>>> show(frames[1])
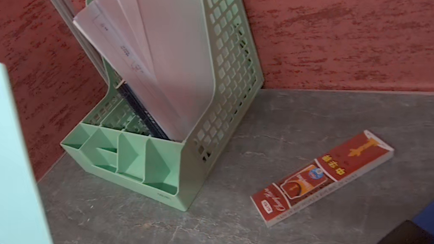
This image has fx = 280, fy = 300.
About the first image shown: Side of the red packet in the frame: right.
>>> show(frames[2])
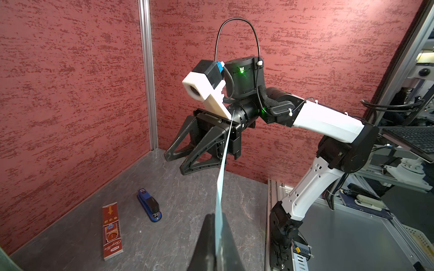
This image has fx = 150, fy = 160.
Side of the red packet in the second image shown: left.
